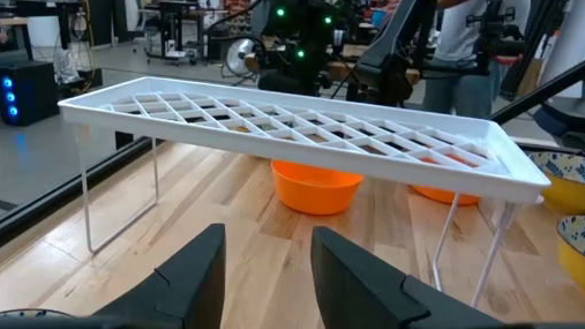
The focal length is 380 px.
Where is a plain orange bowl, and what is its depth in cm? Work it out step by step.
Position in the image: (316, 189)
Edges: (274, 183), (352, 197)
Span in pixels = √((352 − 274)² + (197 − 183)²) = 79 px
Physical span ≈ 9.6 cm
Depth = focal length × physical span ÷ span in pixels = 380 × 9.6 ÷ 79 = 46.2 cm
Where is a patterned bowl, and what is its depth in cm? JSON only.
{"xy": [580, 229], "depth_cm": 38.0}
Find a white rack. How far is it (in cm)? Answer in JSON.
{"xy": [450, 152], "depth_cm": 27.9}
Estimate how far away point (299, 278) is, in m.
0.360
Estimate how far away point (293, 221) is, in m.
0.453
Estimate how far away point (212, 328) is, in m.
0.083
